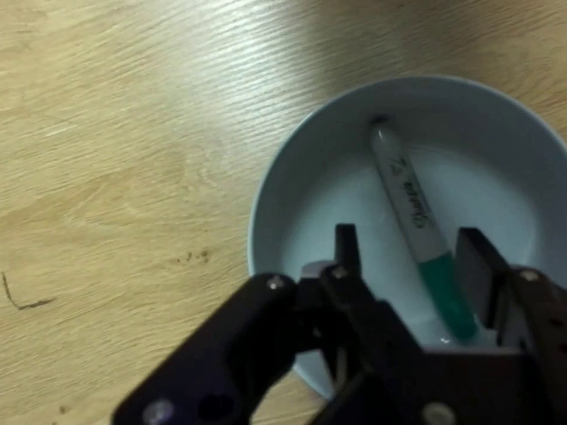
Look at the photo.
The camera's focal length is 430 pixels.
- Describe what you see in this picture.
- A black gripper is over a pale round bowl on a light wooden surface, with a grey-and-green marker lying inside the bowl.
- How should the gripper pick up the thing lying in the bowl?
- Close the jaws gently across its narrow barrel, then lift it straight up clear of the rim.
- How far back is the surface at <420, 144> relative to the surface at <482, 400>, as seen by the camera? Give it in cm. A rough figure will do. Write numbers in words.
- twenty centimetres
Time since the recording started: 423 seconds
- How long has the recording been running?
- 423 seconds
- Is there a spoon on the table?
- No, there is no spoon in view.
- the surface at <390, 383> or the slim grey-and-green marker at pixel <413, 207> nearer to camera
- the surface at <390, 383>
